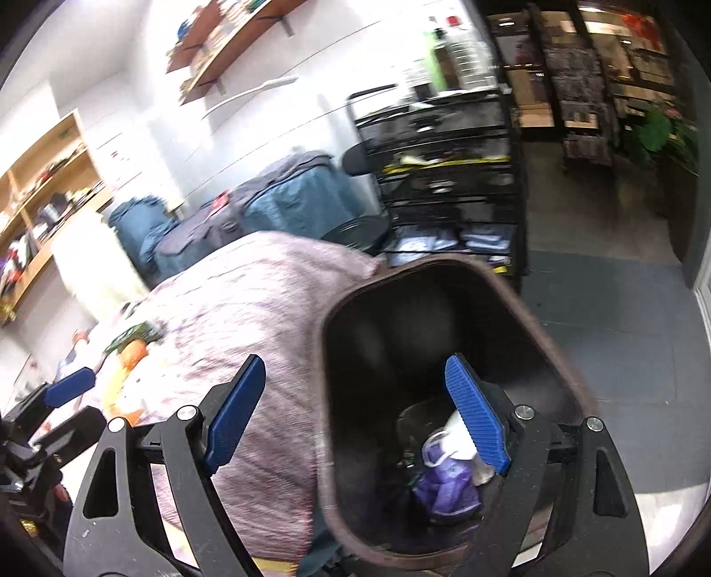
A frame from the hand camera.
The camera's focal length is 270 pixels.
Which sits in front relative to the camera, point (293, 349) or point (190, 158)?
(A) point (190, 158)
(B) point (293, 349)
(B)
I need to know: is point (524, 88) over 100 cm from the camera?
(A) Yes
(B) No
(A)
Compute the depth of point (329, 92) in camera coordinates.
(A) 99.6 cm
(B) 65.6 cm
(A)
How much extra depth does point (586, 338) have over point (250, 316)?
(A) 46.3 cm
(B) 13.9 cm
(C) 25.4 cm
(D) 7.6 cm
(A)
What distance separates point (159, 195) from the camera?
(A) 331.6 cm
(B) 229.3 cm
(B)
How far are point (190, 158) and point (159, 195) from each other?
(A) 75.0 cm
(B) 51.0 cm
(A)
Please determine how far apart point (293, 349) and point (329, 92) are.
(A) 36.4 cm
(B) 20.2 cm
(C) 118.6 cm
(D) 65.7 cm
(C)
